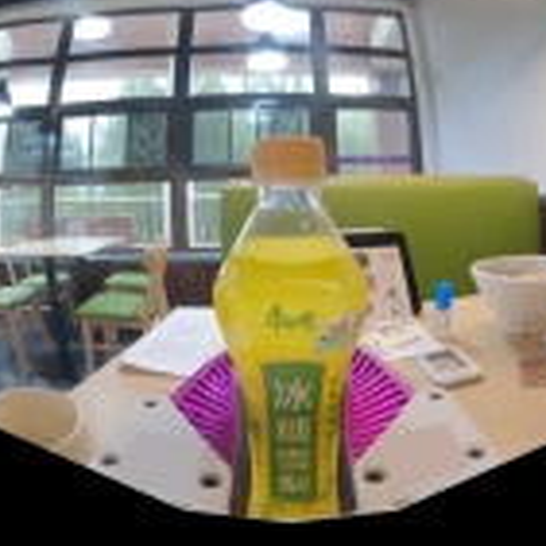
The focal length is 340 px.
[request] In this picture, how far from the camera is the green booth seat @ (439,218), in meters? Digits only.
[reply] 1.16
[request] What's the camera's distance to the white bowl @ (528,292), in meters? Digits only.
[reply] 0.34
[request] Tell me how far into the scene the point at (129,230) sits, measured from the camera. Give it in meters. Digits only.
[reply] 3.02
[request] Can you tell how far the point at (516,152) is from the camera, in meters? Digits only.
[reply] 1.53
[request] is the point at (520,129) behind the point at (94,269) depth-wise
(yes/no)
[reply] no
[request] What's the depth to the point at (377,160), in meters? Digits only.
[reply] 3.04
